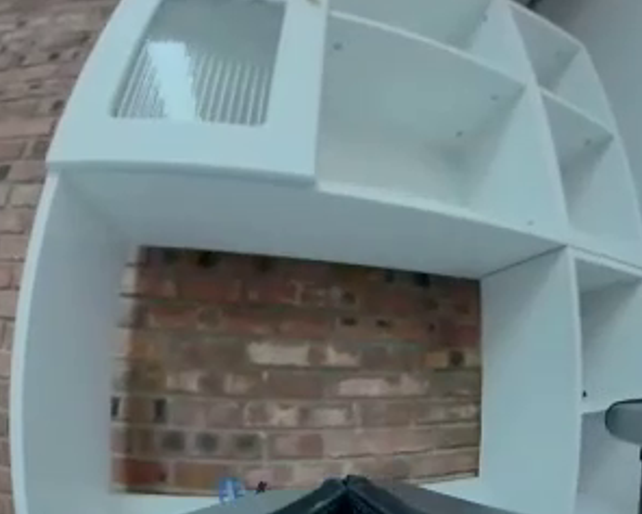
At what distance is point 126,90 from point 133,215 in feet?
0.545

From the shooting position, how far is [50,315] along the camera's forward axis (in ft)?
0.986

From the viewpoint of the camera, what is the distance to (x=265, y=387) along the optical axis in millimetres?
566

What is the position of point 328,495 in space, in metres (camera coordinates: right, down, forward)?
(0.002, 0.073, 0.084)

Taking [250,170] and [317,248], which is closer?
[250,170]

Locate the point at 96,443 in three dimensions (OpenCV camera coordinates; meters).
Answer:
(-0.334, 0.259, 0.377)

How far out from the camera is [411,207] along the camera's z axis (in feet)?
1.270

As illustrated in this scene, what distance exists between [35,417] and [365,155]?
686 millimetres

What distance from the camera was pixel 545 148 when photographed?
19.35 inches

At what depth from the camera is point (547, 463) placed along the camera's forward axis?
0.378 meters

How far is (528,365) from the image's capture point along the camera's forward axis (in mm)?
473

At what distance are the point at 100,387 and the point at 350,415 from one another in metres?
0.440

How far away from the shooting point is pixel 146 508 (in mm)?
398

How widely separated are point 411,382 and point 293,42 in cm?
62.1

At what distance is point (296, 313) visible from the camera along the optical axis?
2.030ft

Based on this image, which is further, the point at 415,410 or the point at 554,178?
the point at 415,410

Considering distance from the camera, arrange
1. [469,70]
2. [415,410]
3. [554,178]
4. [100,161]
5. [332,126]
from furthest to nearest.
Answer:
[332,126] > [415,410] > [469,70] > [554,178] > [100,161]

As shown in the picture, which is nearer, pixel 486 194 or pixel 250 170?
pixel 250 170

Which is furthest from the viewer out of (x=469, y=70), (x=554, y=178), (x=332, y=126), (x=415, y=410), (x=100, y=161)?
(x=332, y=126)

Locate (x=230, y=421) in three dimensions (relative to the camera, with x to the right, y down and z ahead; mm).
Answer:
(-167, 294, 534)

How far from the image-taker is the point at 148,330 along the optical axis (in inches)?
21.83

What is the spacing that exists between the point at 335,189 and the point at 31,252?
0.332 metres

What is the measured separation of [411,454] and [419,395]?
12.5 cm
